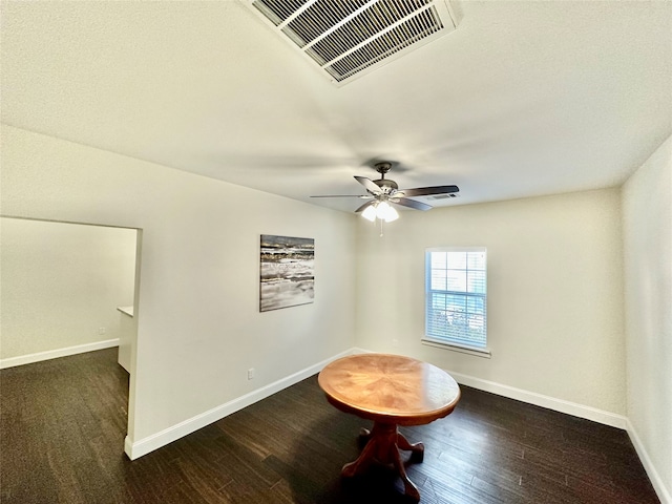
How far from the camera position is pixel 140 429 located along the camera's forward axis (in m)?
2.31

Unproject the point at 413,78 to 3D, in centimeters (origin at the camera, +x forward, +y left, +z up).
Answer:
(124, -35, 80)

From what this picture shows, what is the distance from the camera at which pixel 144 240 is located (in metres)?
2.36

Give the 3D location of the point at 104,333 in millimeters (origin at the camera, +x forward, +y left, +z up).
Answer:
(5184, 4440, -1561)

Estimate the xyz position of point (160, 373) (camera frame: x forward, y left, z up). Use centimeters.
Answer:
(245, 159, -110)

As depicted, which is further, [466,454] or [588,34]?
[466,454]

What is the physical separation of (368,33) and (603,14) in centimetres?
79

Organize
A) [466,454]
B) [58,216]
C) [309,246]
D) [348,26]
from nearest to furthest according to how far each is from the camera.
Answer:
[348,26] < [58,216] < [466,454] < [309,246]

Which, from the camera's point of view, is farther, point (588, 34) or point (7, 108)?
point (7, 108)

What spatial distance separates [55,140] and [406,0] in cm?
242

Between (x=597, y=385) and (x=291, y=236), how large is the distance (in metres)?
3.90

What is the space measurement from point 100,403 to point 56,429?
0.52 metres

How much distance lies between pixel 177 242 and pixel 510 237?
153 inches

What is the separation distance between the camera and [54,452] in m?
2.32

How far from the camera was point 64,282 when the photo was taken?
473 centimetres

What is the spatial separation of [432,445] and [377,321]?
2.19 m

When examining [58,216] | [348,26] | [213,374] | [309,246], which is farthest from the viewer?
[309,246]

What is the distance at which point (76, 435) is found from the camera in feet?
8.35

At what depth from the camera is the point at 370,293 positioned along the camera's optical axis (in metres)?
4.70

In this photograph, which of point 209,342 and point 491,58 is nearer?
point 491,58

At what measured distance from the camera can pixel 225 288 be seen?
295cm

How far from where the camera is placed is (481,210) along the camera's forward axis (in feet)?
12.2

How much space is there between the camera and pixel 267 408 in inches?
121
